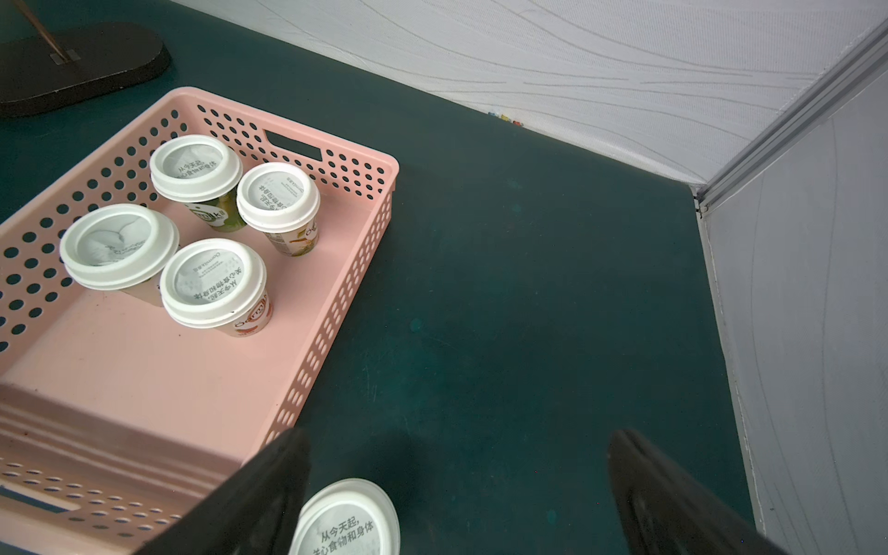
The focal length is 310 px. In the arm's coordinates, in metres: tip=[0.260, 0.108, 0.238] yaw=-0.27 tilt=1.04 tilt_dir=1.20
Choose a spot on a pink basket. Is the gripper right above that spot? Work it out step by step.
Pink basket: pixel (140, 403)
Where the gripper would land: (407, 473)
Gap right in the picture ≈ -0.238 m
Gap up in the picture ≈ 0.045 m
Picture right, in the arm's axes = (cos(yaw), sin(yaw)) = (cos(-0.27), sin(-0.27)) = (0.964, -0.267)
Picture up, in the arm's axes = (-sin(yaw), cos(yaw)) = (0.267, 0.964)
Move = gap right × picture right + gap up × picture up = -0.238 × (0.964, -0.267) + 0.045 × (0.267, 0.964) = (-0.217, 0.107) m
Goal = tip + move = (0.260, 0.108) + (-0.217, 0.107) = (0.043, 0.215) m
Distance to move = √((-0.217)² + 0.107²) = 0.242 m
Lined up (within 0.02 m)? 0.242 ≥ 0.02, so no
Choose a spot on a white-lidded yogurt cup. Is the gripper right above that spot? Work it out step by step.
White-lidded yogurt cup: pixel (214, 293)
Where the gripper would land: (407, 473)
Gap right in the picture ≈ -0.174 m
Gap up in the picture ≈ 0.114 m
Picture right, in the arm's axes = (cos(yaw), sin(yaw)) = (cos(-0.27), sin(-0.27)) = (0.964, -0.267)
Picture up, in the arm's axes = (-sin(yaw), cos(yaw)) = (0.267, 0.964)
Move = gap right × picture right + gap up × picture up = -0.174 × (0.964, -0.267) + 0.114 × (0.267, 0.964) = (-0.137, 0.156) m
Goal = tip + move = (0.260, 0.108) + (-0.137, 0.156) = (0.123, 0.264) m
Distance to move = √((-0.137)² + 0.156²) = 0.208 m
Lined up (within 0.02 m)? 0.208 ≥ 0.02, so no
